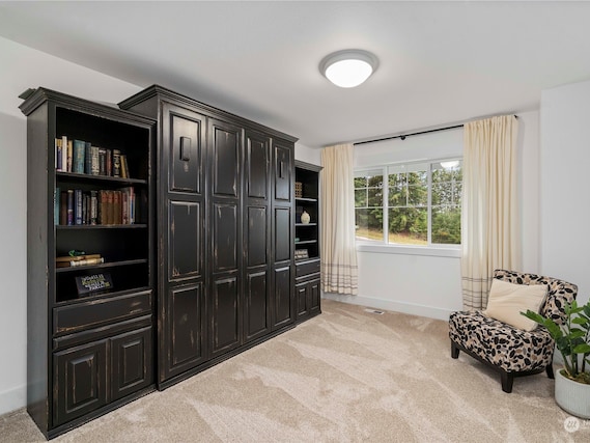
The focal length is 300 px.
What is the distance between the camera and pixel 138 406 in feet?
7.12

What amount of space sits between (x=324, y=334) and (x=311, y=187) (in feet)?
7.17

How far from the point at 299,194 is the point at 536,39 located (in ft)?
10.1

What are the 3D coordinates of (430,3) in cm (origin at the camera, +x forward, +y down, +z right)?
(166, -122, 77)

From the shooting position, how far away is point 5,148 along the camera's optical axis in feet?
7.02

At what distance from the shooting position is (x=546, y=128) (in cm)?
274

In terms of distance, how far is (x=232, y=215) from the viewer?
2939mm

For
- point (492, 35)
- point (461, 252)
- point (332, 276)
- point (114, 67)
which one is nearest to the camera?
point (492, 35)

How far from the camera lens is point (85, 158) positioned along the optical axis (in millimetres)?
2179

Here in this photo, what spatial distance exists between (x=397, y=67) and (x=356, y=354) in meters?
2.60

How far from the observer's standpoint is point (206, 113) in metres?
2.72

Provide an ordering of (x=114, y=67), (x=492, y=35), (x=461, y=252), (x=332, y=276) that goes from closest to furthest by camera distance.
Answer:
(x=492, y=35) → (x=114, y=67) → (x=461, y=252) → (x=332, y=276)

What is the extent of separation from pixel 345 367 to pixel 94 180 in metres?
2.54

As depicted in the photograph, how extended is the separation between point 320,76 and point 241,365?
8.64 ft

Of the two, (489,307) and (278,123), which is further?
(278,123)

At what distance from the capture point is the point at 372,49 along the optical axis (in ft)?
6.97

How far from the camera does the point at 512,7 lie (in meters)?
1.66

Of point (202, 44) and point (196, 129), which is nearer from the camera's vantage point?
point (202, 44)

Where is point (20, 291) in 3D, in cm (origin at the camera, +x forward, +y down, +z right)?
(219, 49, -191)

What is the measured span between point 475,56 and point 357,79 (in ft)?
2.88

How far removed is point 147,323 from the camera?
2.33 m

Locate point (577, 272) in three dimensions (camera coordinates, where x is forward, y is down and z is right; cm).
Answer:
(260, 46, 255)

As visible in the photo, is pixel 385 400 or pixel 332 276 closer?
pixel 385 400
